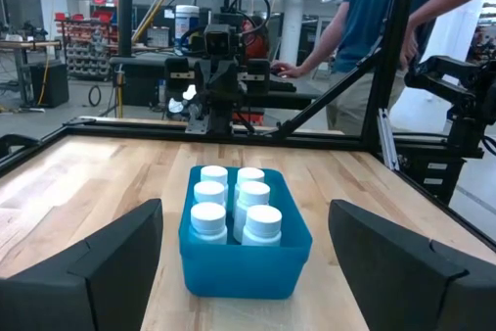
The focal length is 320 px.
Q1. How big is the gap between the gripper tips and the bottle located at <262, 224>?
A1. Approximately 215 millimetres

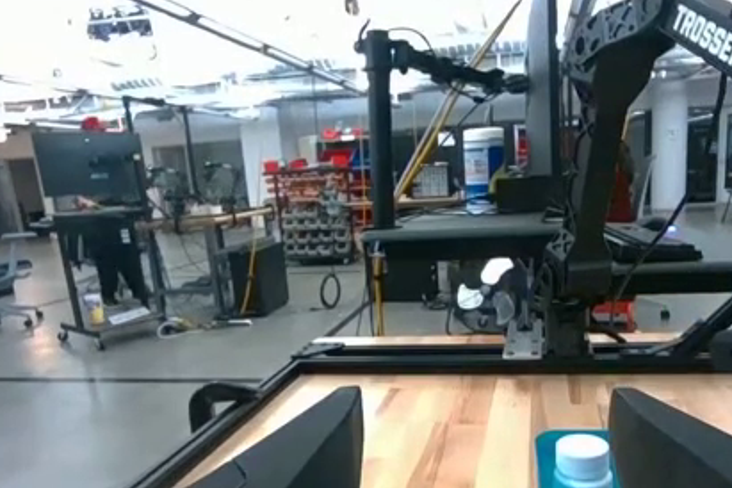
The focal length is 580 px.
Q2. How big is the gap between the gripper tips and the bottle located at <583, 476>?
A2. Approximately 290 millimetres

